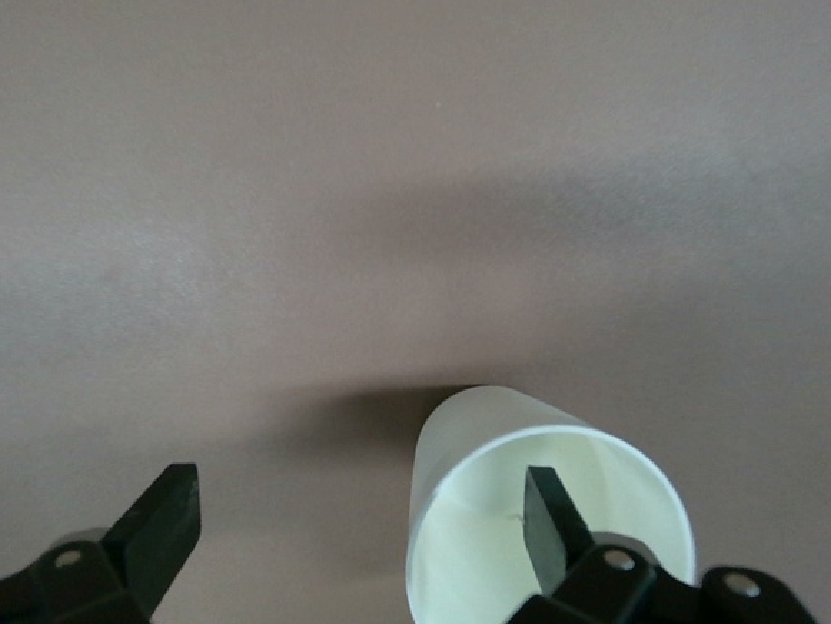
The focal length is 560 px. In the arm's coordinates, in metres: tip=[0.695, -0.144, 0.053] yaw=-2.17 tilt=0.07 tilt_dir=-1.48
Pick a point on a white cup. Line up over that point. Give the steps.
White cup: at (469, 573)
Where the gripper would land: (363, 435)
Gap right in the image: about 0.035 m
Gap up in the image: about -0.038 m
Image right, in the arm's axes = (cos(yaw), sin(yaw)) = (cos(-2.17), sin(-2.17)) = (-0.564, -0.826)
Image up, in the arm's axes = (-sin(yaw), cos(yaw)) = (0.826, -0.564)
Move = gap right * image right + gap up * image up = 0.035 * (-0.564, -0.826) + (-0.038) * (0.826, -0.564) = (-0.051, -0.007) m
New position = tip + move = (0.695, -0.144) + (-0.051, -0.007) = (0.644, -0.151) m
Length of the move = sqrt((-0.051)^2 + (-0.007)^2) = 0.051 m
Lined up already (within 0.02 m)? 0.051 >= 0.02, so no
